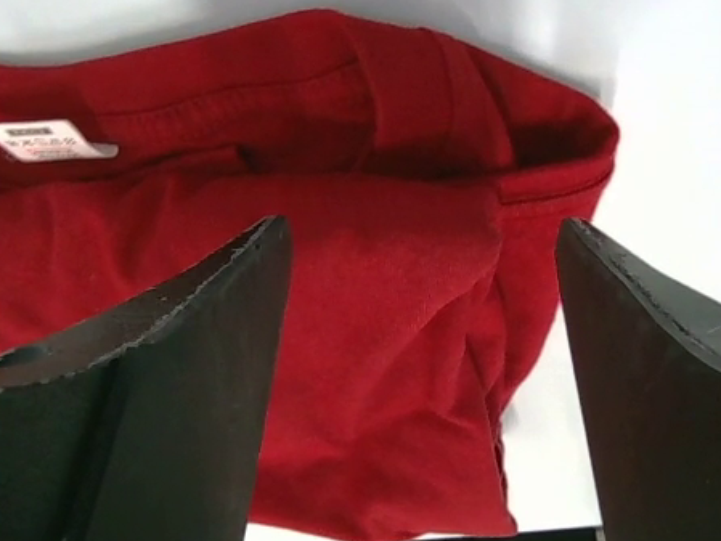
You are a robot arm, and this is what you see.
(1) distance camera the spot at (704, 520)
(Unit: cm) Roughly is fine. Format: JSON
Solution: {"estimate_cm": 8}
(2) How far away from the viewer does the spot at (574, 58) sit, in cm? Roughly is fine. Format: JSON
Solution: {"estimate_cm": 16}
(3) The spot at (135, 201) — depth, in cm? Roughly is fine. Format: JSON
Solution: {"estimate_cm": 18}
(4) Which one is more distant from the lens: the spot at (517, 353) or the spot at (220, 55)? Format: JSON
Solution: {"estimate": "spot at (517, 353)"}
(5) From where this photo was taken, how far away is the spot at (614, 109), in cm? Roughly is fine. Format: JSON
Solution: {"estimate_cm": 17}
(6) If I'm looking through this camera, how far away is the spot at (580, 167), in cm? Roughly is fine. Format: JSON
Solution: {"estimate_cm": 16}
